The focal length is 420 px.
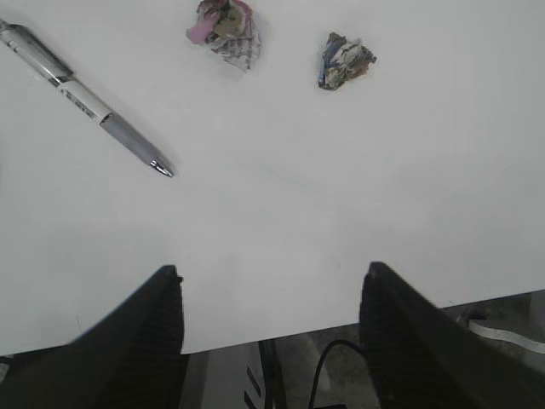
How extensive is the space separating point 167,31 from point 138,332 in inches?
9.09

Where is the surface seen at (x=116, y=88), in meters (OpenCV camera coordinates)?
(-0.103, -0.066, 0.275)

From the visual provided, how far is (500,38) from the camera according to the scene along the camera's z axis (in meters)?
0.278

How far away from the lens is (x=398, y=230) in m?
0.301

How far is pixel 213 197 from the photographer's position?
291 mm

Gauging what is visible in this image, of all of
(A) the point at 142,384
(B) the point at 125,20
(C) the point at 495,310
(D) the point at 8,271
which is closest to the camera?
(A) the point at 142,384

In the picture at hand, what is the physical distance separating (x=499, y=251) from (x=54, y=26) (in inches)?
13.38

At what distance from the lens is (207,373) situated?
0.667 meters

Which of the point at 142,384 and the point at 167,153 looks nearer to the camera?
the point at 142,384

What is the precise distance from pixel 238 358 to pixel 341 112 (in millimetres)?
666

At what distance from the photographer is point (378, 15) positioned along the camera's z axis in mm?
273

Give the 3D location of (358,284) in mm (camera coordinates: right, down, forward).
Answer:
(62, 70, 308)

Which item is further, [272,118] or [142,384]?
[272,118]

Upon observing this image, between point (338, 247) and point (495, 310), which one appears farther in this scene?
point (495, 310)

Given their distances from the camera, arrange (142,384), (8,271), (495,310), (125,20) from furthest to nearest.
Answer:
(495,310) → (8,271) → (125,20) → (142,384)

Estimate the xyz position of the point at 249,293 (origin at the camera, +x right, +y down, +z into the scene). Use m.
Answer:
(-0.018, 0.076, 0.305)

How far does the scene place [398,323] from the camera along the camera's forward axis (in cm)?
9.1

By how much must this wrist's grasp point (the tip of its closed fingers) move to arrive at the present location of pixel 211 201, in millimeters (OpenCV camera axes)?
(-43, -17, 170)

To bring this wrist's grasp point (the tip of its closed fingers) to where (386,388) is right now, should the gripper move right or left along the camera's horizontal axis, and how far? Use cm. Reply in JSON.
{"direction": "right", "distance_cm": 2.8}

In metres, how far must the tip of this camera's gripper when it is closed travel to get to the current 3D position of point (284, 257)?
0.182

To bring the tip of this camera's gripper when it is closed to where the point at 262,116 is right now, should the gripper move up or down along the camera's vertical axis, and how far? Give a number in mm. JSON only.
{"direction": "up", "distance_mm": 74}

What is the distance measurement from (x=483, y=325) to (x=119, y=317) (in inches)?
46.00

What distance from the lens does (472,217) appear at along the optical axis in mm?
301

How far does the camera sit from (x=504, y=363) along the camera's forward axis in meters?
0.071

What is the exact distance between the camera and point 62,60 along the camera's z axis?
10.64 inches

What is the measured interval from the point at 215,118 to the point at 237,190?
0.052 meters

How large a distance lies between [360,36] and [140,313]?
24.0 centimetres
